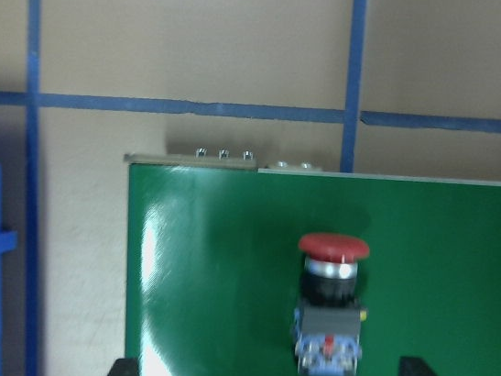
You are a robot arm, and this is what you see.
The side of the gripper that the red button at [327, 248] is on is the right.
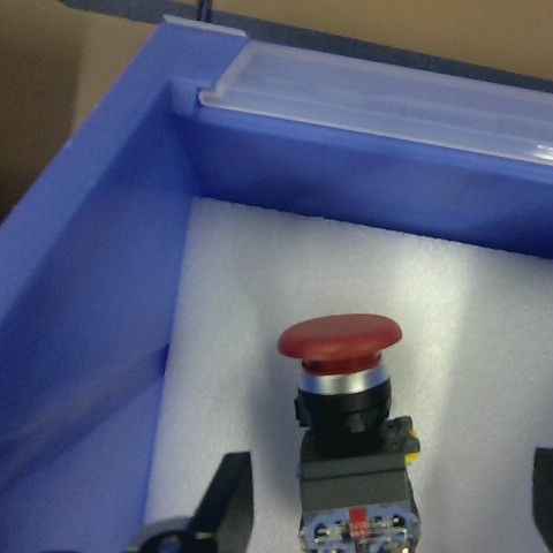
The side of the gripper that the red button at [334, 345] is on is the left.
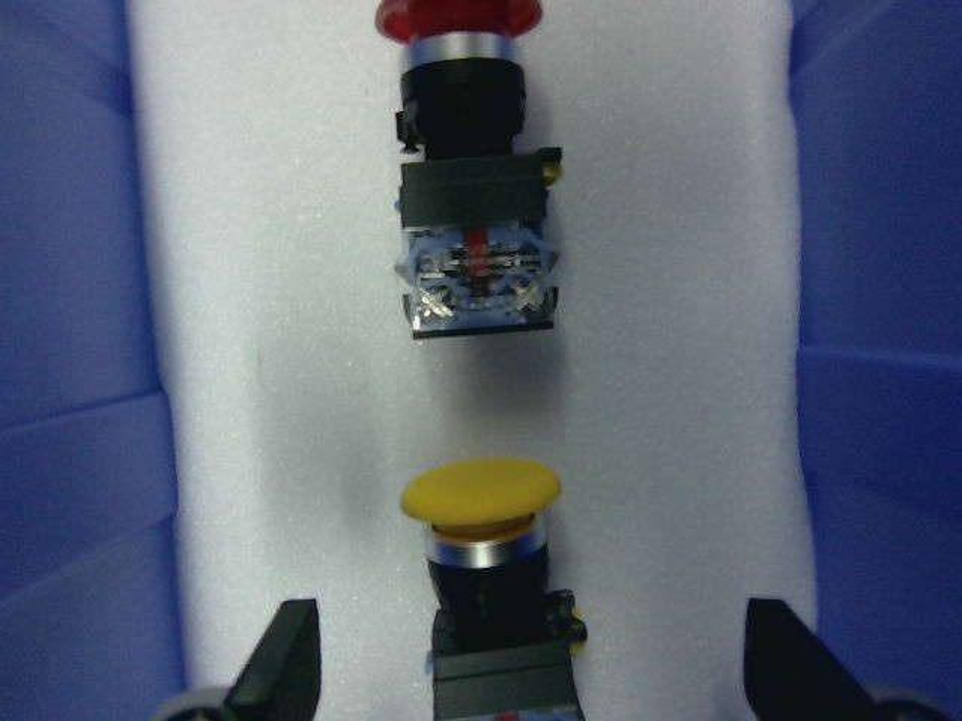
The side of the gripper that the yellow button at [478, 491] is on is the left.
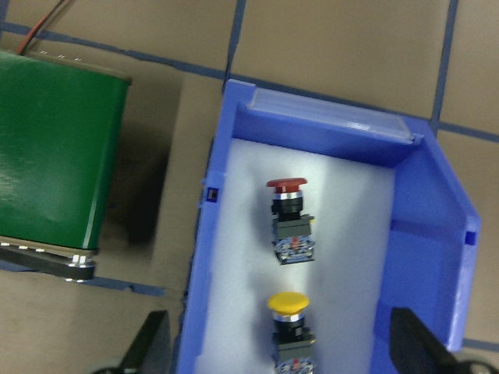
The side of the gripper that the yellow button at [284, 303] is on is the right.
